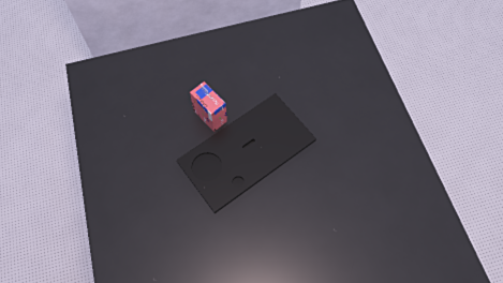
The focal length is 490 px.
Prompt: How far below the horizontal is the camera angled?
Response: Approx. 67 degrees

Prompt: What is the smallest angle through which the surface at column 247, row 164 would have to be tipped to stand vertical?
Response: Approx. 90 degrees

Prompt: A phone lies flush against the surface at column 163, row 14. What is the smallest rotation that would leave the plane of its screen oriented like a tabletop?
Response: Approx. 90 degrees

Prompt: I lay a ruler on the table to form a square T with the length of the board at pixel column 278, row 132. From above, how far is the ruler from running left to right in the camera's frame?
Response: Approx. 52 degrees

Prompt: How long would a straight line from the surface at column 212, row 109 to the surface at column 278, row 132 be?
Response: Approx. 0.12 m

